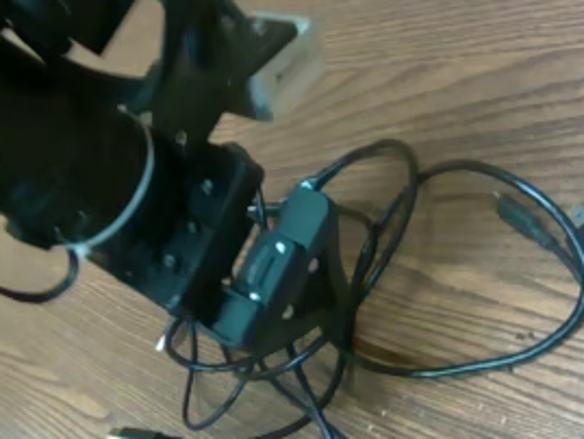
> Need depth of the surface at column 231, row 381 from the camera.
46.3 centimetres.
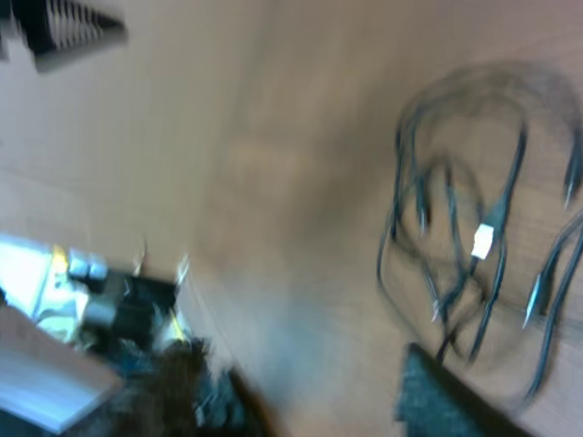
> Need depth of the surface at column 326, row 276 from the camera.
50.3 centimetres.
